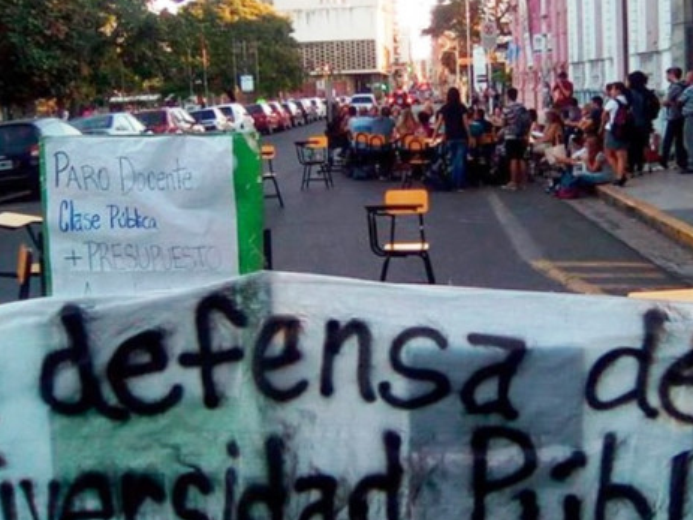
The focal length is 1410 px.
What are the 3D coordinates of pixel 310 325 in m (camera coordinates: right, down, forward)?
(-0.11, 0.21, 4.50)

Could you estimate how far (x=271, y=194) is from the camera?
897 inches

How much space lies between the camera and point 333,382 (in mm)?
4501

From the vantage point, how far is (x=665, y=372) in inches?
173

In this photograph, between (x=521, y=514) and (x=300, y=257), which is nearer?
(x=521, y=514)

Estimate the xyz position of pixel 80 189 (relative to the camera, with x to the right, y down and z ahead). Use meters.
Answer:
(-1.46, -0.39, 7.80)

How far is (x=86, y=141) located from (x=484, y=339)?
12.8ft

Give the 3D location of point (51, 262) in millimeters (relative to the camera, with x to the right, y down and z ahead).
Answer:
(-1630, 17, 7868)

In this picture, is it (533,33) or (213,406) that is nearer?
(213,406)

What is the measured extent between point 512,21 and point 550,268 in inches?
2265

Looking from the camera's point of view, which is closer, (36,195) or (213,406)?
(213,406)

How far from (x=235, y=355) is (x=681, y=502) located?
1501 millimetres

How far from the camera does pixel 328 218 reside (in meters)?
18.7

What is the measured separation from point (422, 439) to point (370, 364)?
29cm

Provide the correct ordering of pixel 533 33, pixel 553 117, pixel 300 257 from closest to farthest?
pixel 300 257 → pixel 553 117 → pixel 533 33

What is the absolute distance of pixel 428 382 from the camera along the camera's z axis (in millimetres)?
4471

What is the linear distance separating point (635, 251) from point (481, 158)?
9.21m

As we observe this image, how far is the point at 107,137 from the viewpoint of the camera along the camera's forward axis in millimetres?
7770

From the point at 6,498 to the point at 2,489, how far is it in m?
0.03

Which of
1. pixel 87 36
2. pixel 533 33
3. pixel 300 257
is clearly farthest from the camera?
pixel 533 33

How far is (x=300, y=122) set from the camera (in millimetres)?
78085

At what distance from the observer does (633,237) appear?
15890 mm

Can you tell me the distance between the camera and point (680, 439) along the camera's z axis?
4.42 meters
